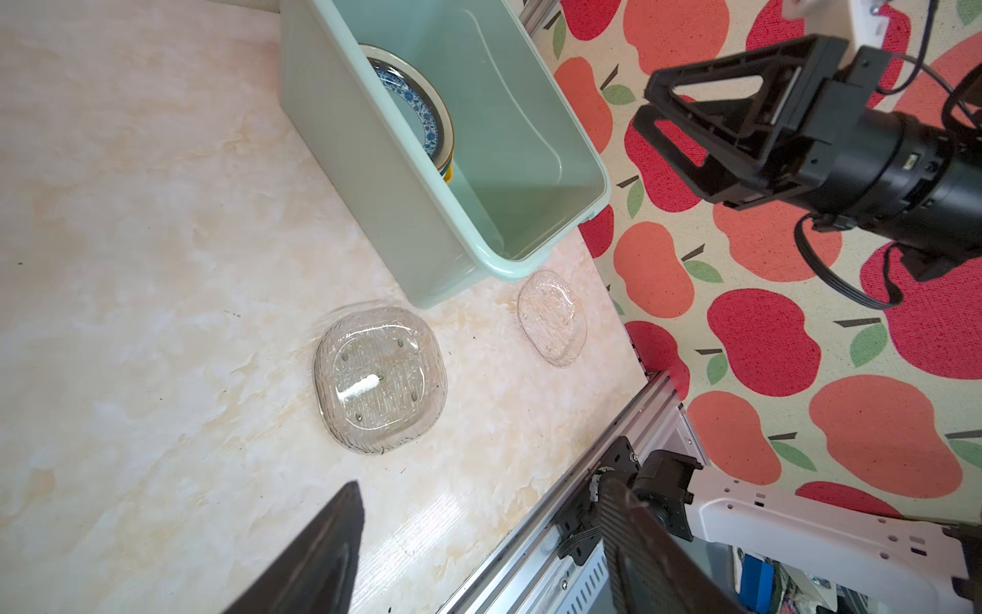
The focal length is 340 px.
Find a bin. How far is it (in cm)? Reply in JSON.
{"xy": [530, 184], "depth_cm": 49.6}
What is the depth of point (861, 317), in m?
0.492
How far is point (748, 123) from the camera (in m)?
0.198
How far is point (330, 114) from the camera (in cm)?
35.1
